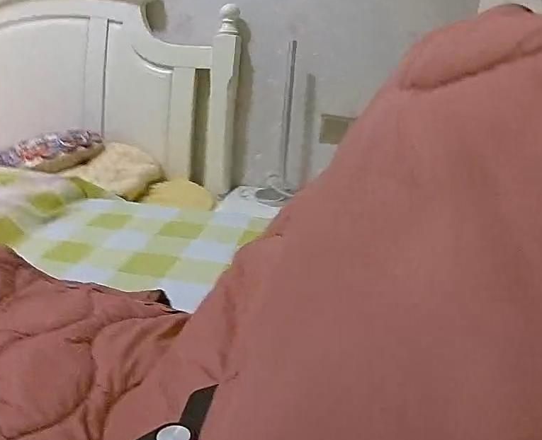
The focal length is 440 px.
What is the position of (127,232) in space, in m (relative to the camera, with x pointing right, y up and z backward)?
(-0.208, -0.016, -0.614)

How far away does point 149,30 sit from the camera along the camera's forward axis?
1.305m

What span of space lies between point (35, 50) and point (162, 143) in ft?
2.074

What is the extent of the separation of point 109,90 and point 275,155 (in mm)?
605

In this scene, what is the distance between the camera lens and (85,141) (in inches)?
47.37

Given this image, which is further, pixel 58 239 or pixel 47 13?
pixel 47 13

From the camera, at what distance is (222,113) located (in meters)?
1.315

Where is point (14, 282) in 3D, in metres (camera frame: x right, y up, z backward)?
(-0.241, -0.054, -0.358)

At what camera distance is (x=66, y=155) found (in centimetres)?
112.0

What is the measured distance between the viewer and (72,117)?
1.409 meters

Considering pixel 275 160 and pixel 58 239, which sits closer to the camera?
pixel 58 239

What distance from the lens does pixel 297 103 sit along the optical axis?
132.8cm

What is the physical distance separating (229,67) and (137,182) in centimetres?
43.5

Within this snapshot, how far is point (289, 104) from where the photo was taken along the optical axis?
1.326 metres

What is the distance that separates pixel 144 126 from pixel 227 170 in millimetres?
318

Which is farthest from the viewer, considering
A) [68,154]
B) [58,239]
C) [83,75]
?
[83,75]

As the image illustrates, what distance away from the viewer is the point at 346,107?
1309 millimetres

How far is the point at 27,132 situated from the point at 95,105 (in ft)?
1.071

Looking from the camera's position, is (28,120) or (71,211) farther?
(28,120)

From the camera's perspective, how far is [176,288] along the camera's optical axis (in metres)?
0.478

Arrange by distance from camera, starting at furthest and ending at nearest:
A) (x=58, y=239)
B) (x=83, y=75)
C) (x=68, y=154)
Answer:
(x=83, y=75), (x=68, y=154), (x=58, y=239)

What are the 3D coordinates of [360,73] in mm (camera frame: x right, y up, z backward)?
(265, 450, -1267)

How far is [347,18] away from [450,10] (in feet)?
1.050
